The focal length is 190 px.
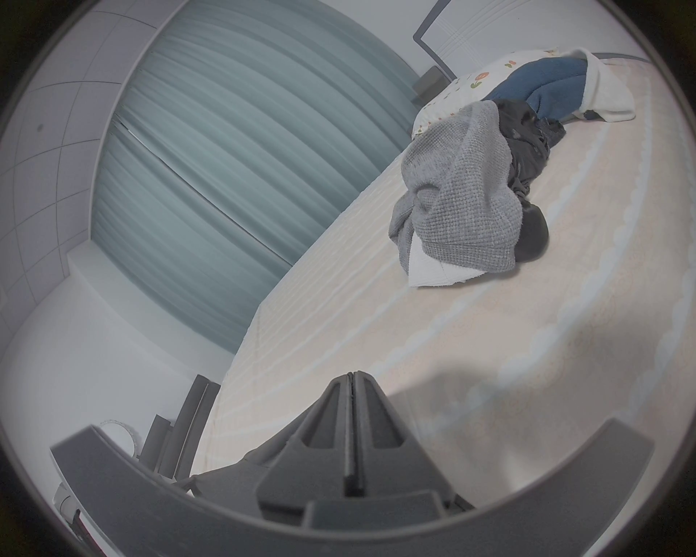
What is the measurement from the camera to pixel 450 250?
0.476 ft

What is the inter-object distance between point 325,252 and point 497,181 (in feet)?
2.146

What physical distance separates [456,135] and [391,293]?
0.692ft

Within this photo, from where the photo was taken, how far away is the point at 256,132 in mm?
995

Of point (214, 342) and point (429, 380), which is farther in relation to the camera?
point (214, 342)

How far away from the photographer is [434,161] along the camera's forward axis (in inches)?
6.60

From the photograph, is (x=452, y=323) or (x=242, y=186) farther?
(x=242, y=186)

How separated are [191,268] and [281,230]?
104.7cm

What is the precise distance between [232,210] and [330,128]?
93.5 cm

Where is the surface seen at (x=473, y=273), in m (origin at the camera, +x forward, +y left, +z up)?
(0.142, -0.107, 0.004)

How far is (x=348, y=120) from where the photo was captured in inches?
40.08

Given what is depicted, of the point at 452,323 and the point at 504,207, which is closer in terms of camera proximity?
the point at 504,207

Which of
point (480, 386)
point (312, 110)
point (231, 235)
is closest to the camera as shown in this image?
point (480, 386)

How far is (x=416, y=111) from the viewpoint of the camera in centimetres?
100.0

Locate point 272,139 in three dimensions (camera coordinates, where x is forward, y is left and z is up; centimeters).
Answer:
(103.5, 50.9, 94.1)

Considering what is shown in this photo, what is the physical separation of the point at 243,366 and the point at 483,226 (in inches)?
32.93

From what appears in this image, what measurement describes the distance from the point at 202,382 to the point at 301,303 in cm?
212.9

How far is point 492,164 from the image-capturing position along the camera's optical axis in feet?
0.432

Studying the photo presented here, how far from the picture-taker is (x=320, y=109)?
965 mm

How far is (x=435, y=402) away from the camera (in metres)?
0.127

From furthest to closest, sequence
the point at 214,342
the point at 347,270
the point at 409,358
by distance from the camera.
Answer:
1. the point at 214,342
2. the point at 347,270
3. the point at 409,358

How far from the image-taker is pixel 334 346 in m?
0.287

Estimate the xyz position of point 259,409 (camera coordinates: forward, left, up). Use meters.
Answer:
(0.334, 0.191, -0.283)
